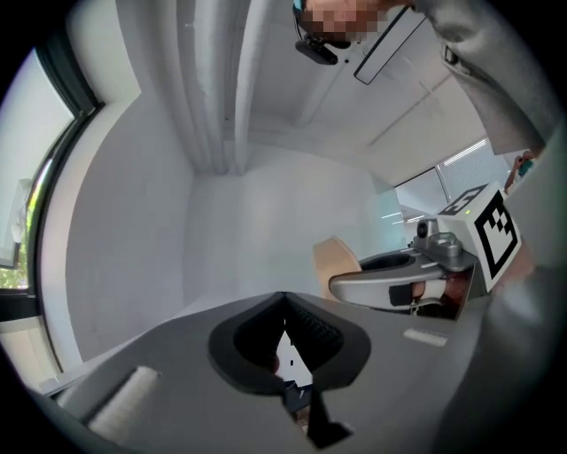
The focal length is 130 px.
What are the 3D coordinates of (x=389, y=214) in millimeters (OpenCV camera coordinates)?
(1705, -228, 1846)

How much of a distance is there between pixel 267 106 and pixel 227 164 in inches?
39.54

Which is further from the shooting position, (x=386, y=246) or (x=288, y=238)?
(x=386, y=246)

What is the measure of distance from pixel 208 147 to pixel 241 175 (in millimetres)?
457

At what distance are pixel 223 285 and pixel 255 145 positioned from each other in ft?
5.20

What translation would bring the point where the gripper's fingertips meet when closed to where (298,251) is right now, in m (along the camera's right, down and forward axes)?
(0.129, 0.177, 1.198)

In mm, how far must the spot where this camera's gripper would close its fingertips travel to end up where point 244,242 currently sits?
1159

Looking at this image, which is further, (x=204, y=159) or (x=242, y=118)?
(x=204, y=159)

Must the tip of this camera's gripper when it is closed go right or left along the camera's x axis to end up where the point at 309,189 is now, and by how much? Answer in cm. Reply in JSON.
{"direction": "right", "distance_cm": 28.8}

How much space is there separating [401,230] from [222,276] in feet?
8.85

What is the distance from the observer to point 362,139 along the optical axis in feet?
5.17

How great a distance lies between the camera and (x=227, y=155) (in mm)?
1084

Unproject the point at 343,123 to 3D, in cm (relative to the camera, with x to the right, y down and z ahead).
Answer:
(76.6, -135.9, 139.9)

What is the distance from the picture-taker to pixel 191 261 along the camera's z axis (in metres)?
1.04

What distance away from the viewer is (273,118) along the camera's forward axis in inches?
59.80

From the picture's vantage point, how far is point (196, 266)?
3.429ft

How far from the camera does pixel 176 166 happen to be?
2.685ft

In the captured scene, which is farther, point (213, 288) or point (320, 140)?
point (320, 140)

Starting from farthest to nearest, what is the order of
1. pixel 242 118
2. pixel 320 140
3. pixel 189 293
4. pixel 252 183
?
pixel 320 140
pixel 252 183
pixel 189 293
pixel 242 118

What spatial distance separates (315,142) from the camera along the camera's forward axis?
5.556ft

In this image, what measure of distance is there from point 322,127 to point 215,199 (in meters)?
1.72

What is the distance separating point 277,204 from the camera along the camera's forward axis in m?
1.37

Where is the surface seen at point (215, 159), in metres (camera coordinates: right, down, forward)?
(-0.593, -0.599, 1.013)

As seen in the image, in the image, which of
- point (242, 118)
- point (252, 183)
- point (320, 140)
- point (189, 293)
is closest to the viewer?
point (242, 118)

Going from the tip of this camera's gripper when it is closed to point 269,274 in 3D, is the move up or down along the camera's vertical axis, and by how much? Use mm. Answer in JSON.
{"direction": "down", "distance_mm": 374}

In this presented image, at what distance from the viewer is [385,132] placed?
4.454ft

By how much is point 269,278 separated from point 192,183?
1234mm
